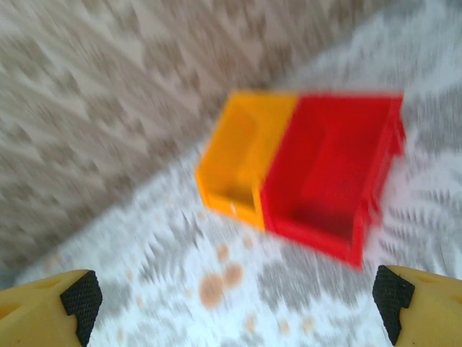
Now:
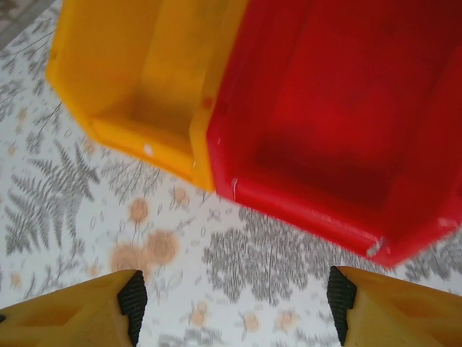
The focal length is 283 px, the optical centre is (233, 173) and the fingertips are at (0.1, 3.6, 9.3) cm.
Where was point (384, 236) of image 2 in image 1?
[350, 240]
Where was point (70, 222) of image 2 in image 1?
[180, 261]
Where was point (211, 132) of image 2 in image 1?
[261, 190]
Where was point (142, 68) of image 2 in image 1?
[236, 173]
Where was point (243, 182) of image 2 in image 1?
[279, 220]
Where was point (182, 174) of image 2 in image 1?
[249, 220]
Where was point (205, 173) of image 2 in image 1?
[259, 215]
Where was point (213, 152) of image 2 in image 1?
[263, 202]
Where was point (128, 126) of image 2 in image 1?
[224, 197]
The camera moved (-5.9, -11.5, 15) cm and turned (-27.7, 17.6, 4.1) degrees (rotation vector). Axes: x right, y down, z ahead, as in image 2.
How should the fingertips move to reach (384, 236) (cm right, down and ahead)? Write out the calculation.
Same point in image 1: (350, 240)
Lens distortion: small
Without the rotation = (350, 240) rotated by (27.7, -17.6, -4.1) degrees = (256, 95)
Shift in y = 95 - 236 = -141 px
Pixels from centre = 95 - 173 = -78 px
Depth = (focal length · move down - pixels from centre · move ahead) / shift = (283 · (-11.5) - (-78) · 15) / (-141) = (-3254.5 - (-1170)) / (-141) = -2084.5 / (-141) = 14.8 cm
Right of the camera = (x - centre x) · depth / focal length = (384 - 233) · 14.8 / 283 = 7.9 cm
Down from the camera = (y - centre y) · depth / focal length = (236 - 173) · 14.8 / 283 = 3.3 cm
From the fingertips = (right, down, depth) - fingertips = (7.9, 3.3, 14.8) - (0.1, 3.6, 9.3) = (7.8, -0.3, 5.5) cm
Between the fingers? no
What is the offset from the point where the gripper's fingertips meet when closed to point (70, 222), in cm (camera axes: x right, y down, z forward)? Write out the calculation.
Same point in image 1: (180, 261)
Lens distortion: small
Without the rotation = (180, 261) rotated by (27.7, -17.6, -4.1) degrees = (86, 129)
Shift in y = 129 - 222 = -93 px
Pixels from centre = 129 - 173 = -44 px
Depth = (focal length · move down - pixels from centre · move ahead) / shift = (283 · (-11.5) - (-44) · 15) / (-93) = (-3254.5 - (-660)) / (-93) = -2594.5 / (-93) = 27.9 cm
Right of the camera ≈ -16.3 cm
Down from the camera ≈ 4.9 cm
From the fingertips = (right, down, depth) - fingertips = (-16.3, 4.9, 27.9) - (0.1, 3.6, 9.3) = (-16.4, 1.3, 18.6) cm
Between the fingers? no
